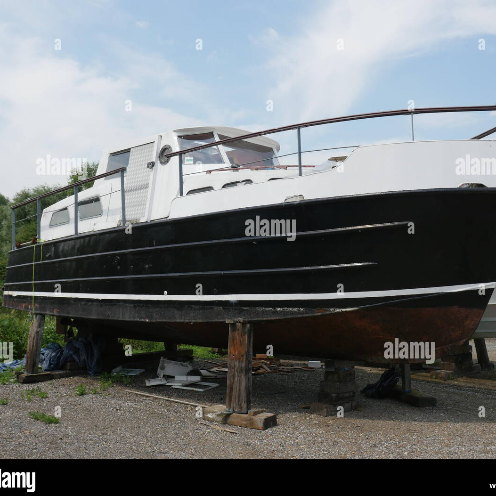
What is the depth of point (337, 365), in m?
5.465
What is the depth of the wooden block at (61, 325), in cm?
853.1
